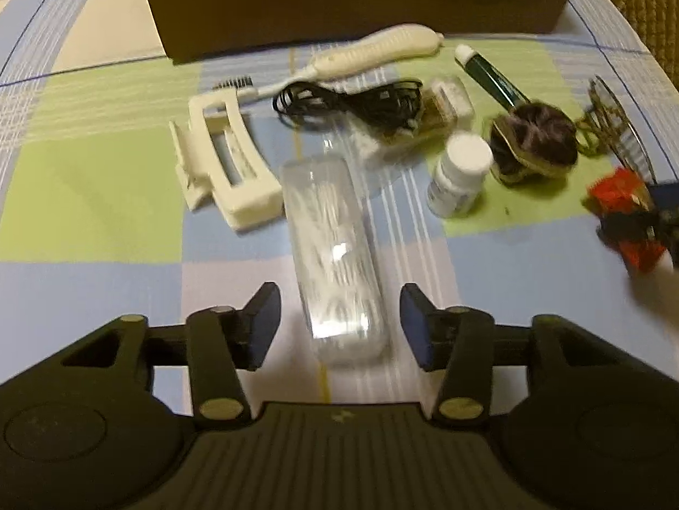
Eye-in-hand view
Prompt: Is it wrong to say that the small white bottle at x=464, y=166 sits left of the white clip from the camera's point of view?
[A] yes
[B] no
Response: A

Prompt: Would a right-to-left scan of this photo reach the small white bottle at x=464, y=166 before the white clip?
[A] no
[B] yes
Response: B

